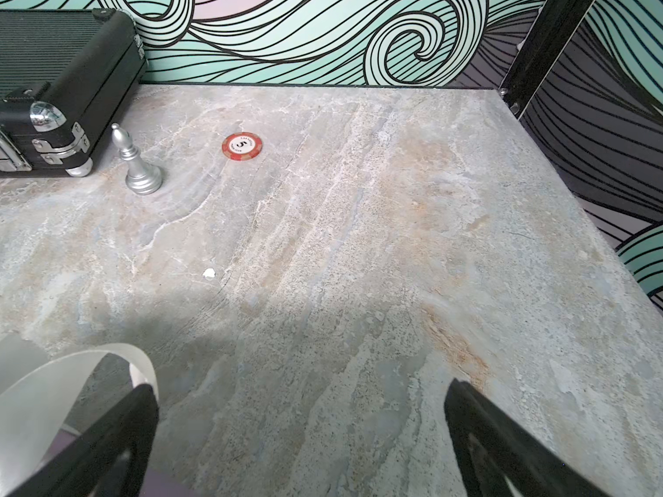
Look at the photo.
Prompt: Is the red poker chip at pixel (241, 146) on the gripper's line, within 1 in? (yes/no)
Response: No.

Prompt: How far must the end effector move forward until its tips are level with the red poker chip at pixel (241, 146)?
Response: Around 9.9 in.

